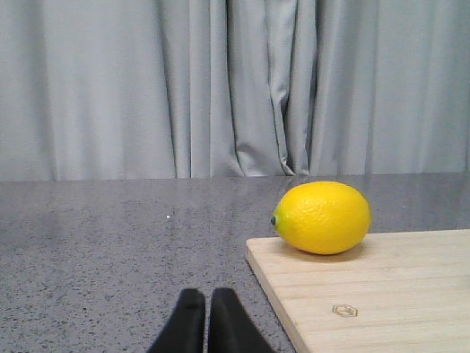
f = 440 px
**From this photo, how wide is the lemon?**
That'd be about 3.3 in.

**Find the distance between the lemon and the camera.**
14.5 in, roughly.

